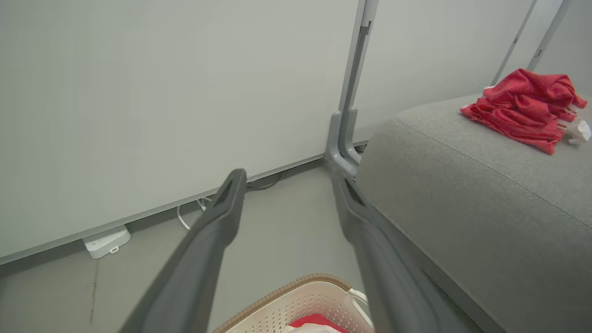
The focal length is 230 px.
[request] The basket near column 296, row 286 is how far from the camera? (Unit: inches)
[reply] The basket near column 296, row 286 sits about 14.9 inches away.
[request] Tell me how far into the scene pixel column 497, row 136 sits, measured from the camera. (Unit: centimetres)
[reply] 40.5 centimetres.
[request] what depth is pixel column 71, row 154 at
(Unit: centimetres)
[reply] Looks like 42.6 centimetres.
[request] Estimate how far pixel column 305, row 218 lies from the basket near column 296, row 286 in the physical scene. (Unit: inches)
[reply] I get 12.4 inches.
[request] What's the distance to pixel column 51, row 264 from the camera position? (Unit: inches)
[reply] It's 20.6 inches away.
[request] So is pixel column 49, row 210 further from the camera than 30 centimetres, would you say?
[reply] yep
